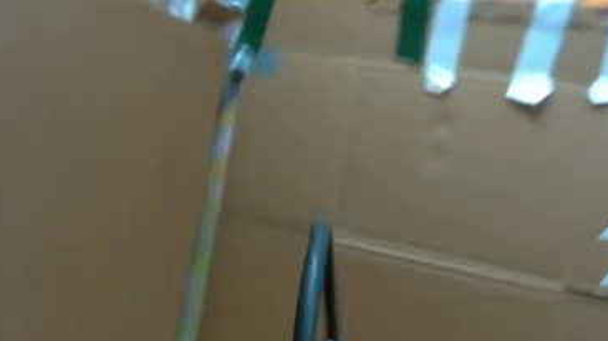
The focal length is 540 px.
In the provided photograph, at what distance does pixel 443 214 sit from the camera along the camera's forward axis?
85.6cm

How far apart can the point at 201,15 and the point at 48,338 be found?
62.6 cm

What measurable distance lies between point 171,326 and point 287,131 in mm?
395

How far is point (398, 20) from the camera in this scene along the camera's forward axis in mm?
897

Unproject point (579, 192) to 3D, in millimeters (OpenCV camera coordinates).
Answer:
(411, 34, 796)

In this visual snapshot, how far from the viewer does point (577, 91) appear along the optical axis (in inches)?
31.69

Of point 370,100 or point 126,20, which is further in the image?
point 370,100

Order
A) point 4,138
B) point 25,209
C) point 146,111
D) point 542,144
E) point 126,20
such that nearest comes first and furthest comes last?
point 4,138
point 25,209
point 126,20
point 146,111
point 542,144

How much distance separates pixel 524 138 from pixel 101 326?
2.244ft

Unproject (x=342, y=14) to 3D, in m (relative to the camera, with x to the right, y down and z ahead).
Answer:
(0.065, -0.266, 0.930)

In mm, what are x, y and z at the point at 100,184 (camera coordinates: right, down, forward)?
(-264, 19, 701)

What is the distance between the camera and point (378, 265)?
34.90 inches

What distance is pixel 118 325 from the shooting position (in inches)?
31.08

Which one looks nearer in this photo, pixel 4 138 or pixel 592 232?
pixel 4 138

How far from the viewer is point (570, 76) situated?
0.81 m

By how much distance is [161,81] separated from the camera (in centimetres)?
78.3

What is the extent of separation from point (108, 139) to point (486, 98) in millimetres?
563

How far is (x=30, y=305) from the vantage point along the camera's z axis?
62.6 cm

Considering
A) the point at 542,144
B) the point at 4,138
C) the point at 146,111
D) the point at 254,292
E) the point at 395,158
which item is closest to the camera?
the point at 4,138

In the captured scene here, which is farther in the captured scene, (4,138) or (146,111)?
(146,111)

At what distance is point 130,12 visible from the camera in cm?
69.9

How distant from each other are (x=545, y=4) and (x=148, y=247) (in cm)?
71.3

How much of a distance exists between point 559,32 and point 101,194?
0.70 meters
